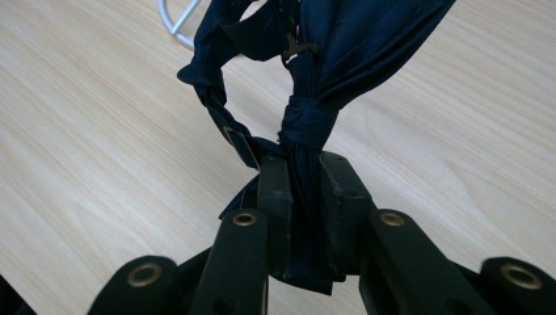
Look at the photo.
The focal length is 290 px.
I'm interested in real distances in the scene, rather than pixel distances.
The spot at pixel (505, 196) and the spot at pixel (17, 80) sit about 401 millimetres from each other.
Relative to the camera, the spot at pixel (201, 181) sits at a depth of 212 millimetres.
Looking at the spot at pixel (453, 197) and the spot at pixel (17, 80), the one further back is the spot at pixel (17, 80).
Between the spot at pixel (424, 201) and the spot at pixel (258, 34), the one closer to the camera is the spot at pixel (258, 34).
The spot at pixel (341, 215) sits 76 millimetres from the camera.
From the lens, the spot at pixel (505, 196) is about 201 millimetres away.
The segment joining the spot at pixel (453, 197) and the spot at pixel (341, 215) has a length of 167 millimetres.
